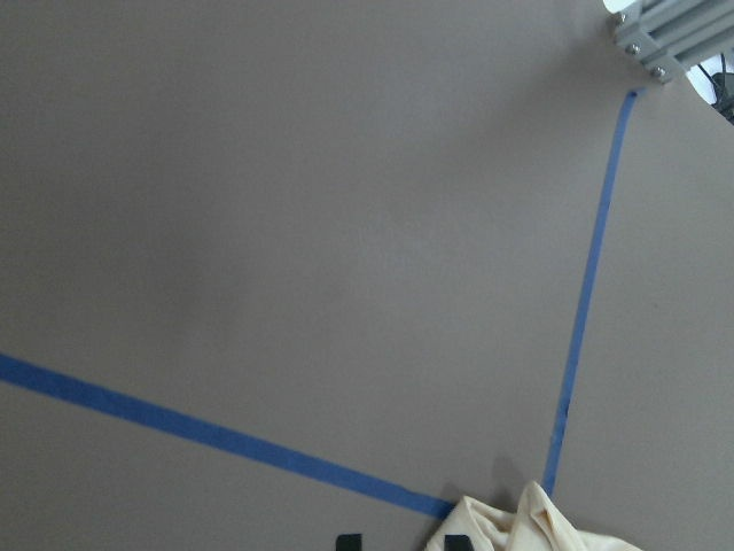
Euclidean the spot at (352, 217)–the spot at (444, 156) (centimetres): 7.7
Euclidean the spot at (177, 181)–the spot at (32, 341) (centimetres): 9.1
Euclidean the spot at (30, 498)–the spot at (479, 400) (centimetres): 22.4
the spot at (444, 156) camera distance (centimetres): 32.6
